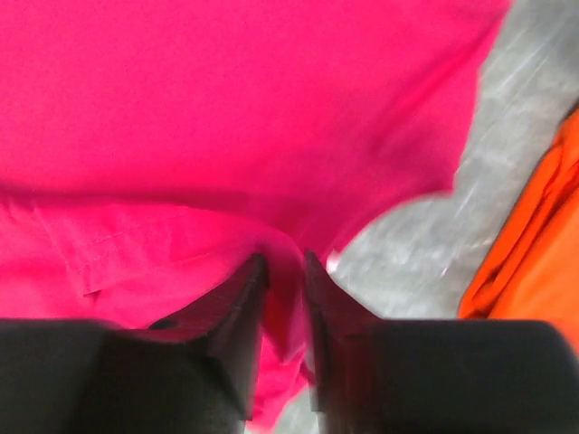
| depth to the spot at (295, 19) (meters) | 0.184 |
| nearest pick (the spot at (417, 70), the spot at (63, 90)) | spot at (63, 90) |
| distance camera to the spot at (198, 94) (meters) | 0.186 |
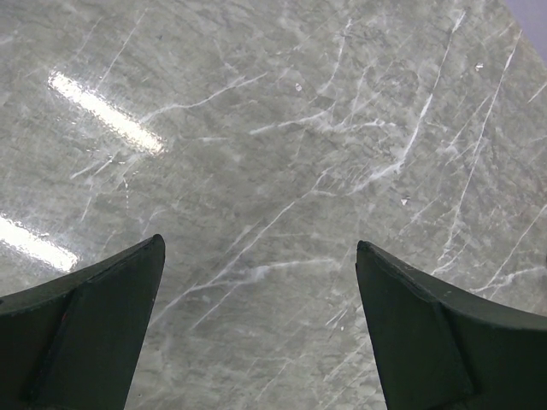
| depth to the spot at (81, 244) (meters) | 0.260 |
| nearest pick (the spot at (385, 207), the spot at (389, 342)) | spot at (389, 342) |
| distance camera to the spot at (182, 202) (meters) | 0.287 |
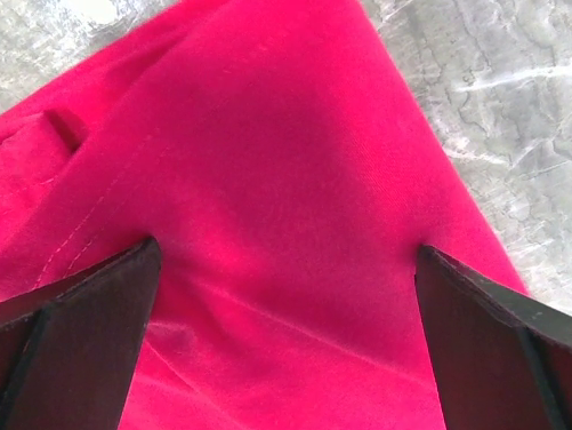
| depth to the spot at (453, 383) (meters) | 0.110 |
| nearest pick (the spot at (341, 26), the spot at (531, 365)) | spot at (531, 365) |
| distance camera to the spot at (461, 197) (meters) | 0.153 |
